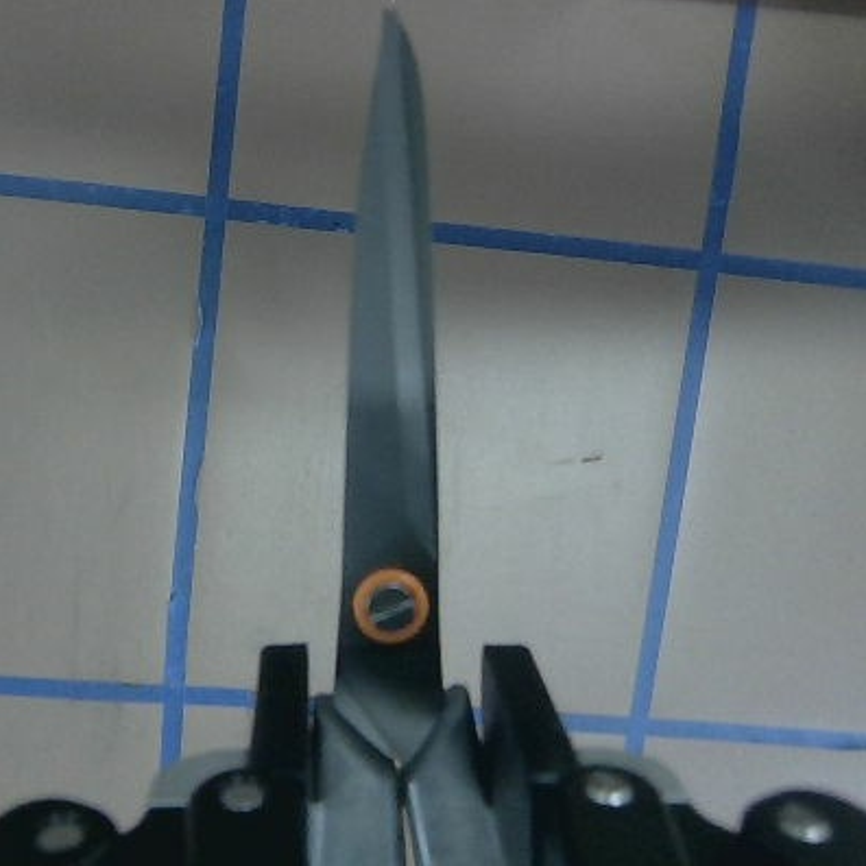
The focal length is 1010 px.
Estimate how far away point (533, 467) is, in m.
0.499
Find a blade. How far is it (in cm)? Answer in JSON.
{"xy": [385, 681], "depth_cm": 14.6}
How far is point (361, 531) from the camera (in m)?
0.147
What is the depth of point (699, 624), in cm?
51.6
